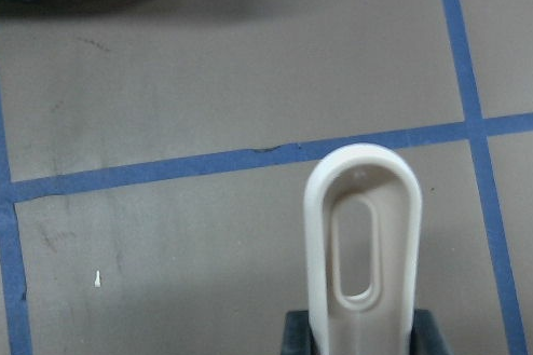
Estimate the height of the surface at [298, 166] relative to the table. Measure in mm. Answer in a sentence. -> Its height is 0 millimetres.
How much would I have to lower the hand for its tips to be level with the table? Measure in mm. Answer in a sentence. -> The tips are 92 millimetres up.
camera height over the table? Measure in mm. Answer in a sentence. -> The camera is at 252 millimetres.
